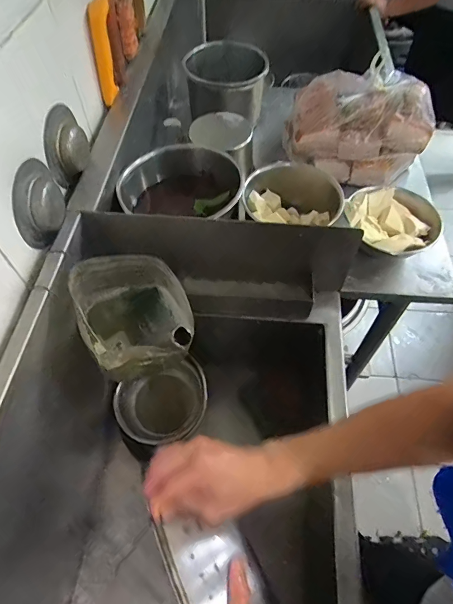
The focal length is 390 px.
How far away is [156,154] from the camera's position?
0.617 m

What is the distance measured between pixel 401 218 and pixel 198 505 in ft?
1.782

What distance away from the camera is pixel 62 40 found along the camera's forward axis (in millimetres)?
529

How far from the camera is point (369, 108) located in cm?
67.8

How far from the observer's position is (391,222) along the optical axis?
65.8 cm

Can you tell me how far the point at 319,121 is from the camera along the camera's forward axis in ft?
2.328

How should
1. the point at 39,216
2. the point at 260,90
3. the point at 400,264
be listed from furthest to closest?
the point at 260,90 > the point at 400,264 > the point at 39,216

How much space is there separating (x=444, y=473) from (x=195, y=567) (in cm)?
24.2

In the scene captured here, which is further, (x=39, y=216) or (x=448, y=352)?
(x=448, y=352)

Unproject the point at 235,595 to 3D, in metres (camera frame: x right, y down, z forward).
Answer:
(0.008, 0.270, 0.360)

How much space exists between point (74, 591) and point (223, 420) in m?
0.357

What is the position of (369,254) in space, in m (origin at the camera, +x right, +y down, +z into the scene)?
(0.239, -0.080, 0.654)

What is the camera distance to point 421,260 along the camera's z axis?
644 mm

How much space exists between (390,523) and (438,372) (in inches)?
26.72

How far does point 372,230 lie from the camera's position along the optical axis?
2.094 ft

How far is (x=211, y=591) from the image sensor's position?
0.364 m

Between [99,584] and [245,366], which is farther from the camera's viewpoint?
[245,366]

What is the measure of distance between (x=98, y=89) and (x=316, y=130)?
38.8 cm

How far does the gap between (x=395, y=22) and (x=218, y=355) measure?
5.334 ft

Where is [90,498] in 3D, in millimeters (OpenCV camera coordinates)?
(-226, 326, 647)

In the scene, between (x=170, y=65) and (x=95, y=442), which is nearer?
(x=95, y=442)

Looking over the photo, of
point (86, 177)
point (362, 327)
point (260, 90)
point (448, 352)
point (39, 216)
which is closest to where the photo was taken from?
point (39, 216)

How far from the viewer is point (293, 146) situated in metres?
0.767
